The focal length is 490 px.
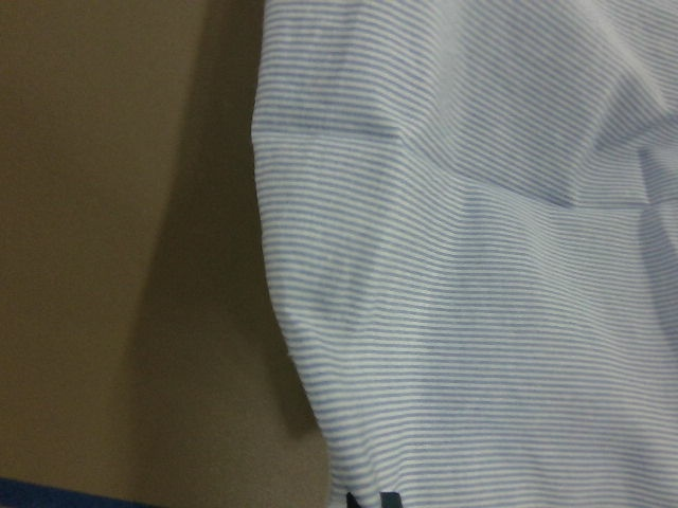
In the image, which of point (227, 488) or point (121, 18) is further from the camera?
point (227, 488)

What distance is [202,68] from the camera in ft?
0.64

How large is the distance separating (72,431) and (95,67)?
137 millimetres

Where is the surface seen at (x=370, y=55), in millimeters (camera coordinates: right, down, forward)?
(12, -76, 185)

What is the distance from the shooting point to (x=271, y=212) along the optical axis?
0.581 ft

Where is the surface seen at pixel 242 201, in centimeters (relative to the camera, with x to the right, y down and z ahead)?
(-4.1, -2.3, 20.6)

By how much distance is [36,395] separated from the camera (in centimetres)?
18.1

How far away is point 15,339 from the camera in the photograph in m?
0.18

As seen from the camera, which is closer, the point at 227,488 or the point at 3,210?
the point at 3,210

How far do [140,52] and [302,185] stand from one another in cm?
8.1

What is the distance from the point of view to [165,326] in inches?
7.79

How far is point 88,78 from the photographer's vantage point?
0.593 feet

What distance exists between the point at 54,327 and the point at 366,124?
0.14m

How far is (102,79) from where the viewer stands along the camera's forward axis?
0.18 metres

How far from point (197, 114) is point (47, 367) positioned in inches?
4.40

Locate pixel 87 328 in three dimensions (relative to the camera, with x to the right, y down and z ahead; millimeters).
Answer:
(-96, 27, 188)

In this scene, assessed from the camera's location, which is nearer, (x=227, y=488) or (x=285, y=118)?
(x=285, y=118)

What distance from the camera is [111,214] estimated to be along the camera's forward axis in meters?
0.19

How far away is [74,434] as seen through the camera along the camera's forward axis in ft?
0.61

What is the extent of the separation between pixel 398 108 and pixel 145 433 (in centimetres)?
16.3
